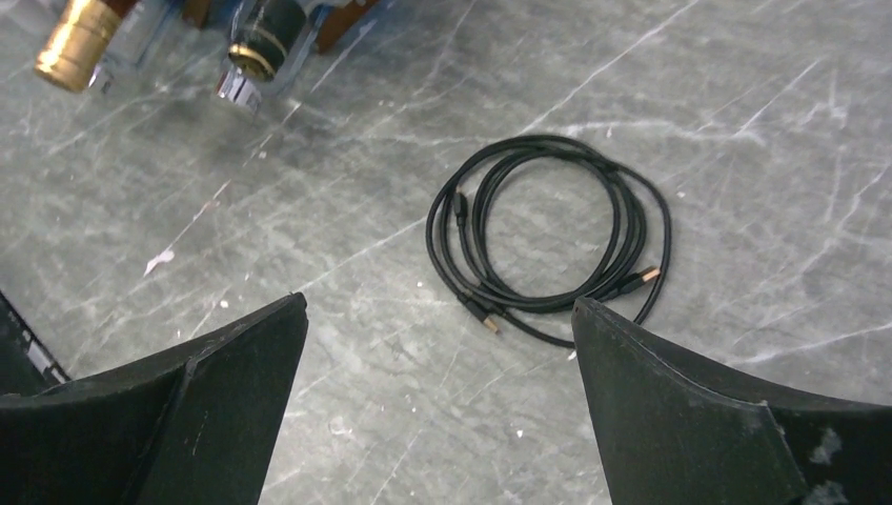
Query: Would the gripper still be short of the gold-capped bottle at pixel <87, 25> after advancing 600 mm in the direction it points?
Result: Nope
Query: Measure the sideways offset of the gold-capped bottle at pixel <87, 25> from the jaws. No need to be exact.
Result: Left 246 mm
